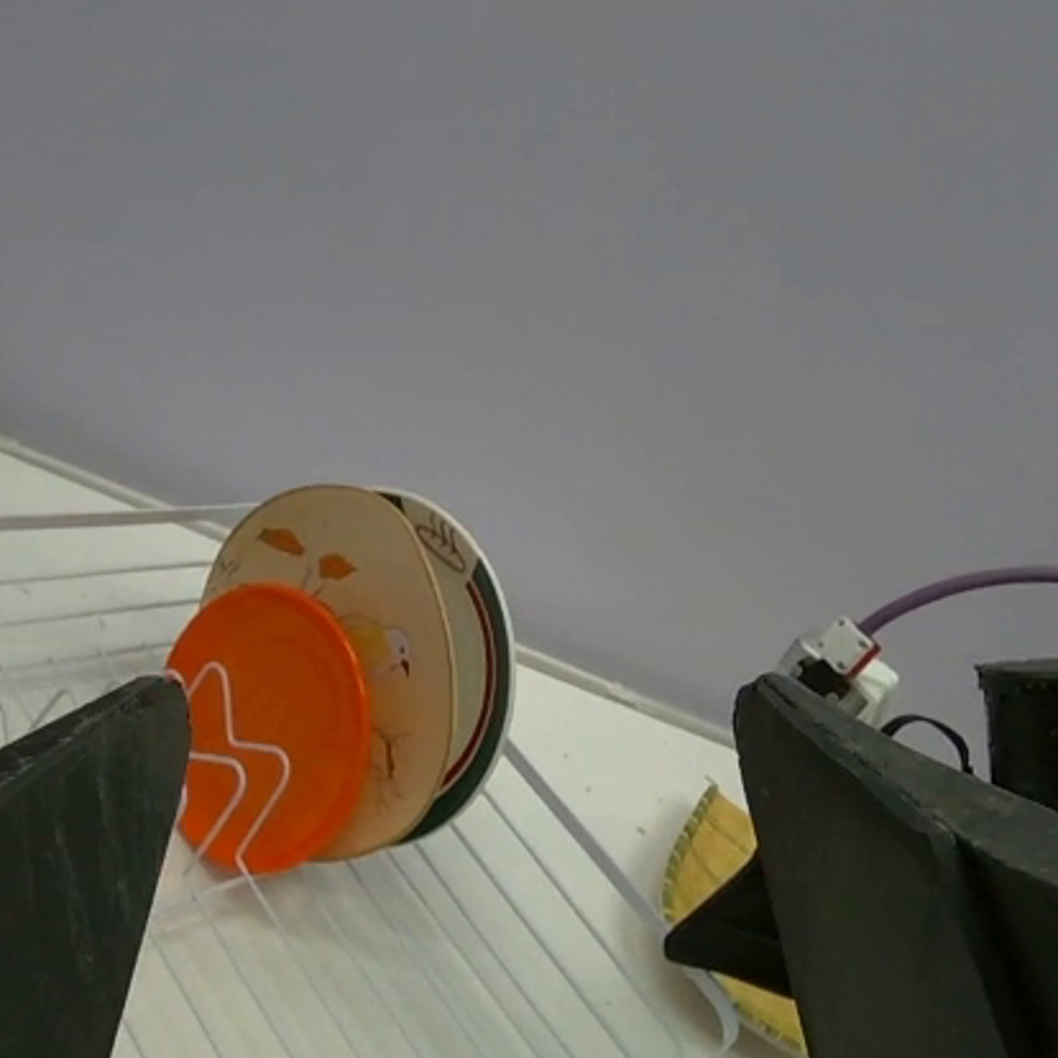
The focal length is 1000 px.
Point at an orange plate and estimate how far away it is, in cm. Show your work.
Pixel: (292, 665)
Edges: (260, 583), (282, 866)
Apparent size = sqrt((282 - 260)^2 + (866 - 583)^2) = 284 px
Physical size: about 14.4 cm
Distance from the camera = focal length * physical size / apparent size = 1000 * 14.4 / 284 = 50.7 cm
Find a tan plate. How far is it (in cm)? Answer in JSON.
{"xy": [336, 543], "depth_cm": 53.6}
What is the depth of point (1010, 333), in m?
0.708
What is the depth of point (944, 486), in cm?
78.1
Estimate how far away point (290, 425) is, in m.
0.748
